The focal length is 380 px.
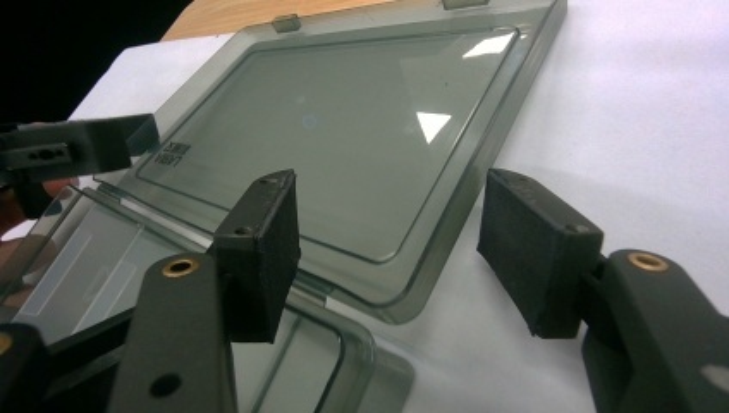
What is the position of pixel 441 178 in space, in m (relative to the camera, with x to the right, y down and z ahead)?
(0.026, -0.010, 0.128)

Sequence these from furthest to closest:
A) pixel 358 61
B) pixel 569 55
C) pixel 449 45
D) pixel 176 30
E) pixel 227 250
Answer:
pixel 176 30, pixel 358 61, pixel 449 45, pixel 569 55, pixel 227 250

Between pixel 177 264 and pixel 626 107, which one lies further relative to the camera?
pixel 626 107

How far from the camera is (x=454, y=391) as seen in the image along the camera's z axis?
0.10 meters

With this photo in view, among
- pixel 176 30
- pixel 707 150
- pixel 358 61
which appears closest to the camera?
pixel 707 150

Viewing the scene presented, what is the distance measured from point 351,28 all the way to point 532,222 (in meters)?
0.17

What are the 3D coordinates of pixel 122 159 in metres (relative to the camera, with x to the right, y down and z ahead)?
(-0.113, -0.022, 0.174)

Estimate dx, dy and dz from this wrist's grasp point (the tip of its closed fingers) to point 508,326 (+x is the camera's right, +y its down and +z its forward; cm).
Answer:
(3.0, 2.6, -1.2)

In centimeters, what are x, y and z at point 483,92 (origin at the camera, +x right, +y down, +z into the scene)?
(4.5, -4.3, 14.1)

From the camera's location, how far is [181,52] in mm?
322

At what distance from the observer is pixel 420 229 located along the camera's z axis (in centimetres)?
12.1

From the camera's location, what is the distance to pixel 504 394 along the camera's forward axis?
0.09 m

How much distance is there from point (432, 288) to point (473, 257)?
0.052 ft

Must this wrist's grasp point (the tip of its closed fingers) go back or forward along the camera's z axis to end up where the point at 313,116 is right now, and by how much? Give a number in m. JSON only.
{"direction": "forward", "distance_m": 0.067}

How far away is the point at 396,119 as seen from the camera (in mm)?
155

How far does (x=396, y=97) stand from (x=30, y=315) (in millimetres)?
177

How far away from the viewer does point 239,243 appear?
6.8cm

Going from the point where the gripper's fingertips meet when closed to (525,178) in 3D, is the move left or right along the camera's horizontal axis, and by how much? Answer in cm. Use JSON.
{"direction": "right", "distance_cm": 3.0}

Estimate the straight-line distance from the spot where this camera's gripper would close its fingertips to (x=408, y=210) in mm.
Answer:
18

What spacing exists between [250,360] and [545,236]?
103 mm

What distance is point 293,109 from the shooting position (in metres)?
0.19

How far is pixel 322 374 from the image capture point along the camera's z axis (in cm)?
11.7

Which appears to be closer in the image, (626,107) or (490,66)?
(626,107)

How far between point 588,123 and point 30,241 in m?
0.24

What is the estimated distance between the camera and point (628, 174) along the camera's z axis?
0.338ft

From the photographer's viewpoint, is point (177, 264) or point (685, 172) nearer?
point (177, 264)

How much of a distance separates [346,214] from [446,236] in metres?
0.04
